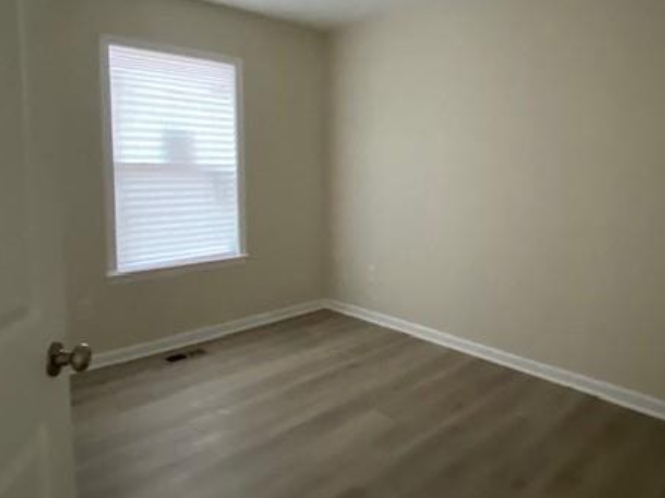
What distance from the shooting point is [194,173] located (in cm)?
368

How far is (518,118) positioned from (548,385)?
5.50 ft

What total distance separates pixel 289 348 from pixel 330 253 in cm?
117

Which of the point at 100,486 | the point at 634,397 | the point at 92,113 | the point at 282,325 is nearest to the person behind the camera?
the point at 100,486

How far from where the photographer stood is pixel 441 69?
3.36 meters

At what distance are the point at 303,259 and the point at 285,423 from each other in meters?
2.00

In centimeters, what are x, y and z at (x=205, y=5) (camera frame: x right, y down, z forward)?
(-93, -180, 350)

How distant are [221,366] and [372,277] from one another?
146 centimetres

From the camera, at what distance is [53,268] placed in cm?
106

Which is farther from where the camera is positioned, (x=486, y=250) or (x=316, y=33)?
(x=316, y=33)

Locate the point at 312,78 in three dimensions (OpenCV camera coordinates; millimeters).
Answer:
(-174, -1513, 4210)

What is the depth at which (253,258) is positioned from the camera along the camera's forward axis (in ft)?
13.4

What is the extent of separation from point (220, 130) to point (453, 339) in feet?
7.79

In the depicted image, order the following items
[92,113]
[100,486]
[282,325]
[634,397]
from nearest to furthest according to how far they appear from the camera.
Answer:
1. [100,486]
2. [634,397]
3. [92,113]
4. [282,325]

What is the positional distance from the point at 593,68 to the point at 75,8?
312 cm

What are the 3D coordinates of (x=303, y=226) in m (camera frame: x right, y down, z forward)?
(-0.26, -0.21, 4.39)

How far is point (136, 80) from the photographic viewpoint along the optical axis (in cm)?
330

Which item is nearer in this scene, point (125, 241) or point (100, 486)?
point (100, 486)

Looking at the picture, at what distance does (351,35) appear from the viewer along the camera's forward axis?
4006 millimetres

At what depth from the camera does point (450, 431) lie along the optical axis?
248 centimetres

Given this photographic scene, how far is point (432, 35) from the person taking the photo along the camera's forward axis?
338 centimetres

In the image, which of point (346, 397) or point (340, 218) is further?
point (340, 218)

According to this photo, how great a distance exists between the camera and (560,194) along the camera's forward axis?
2826 millimetres
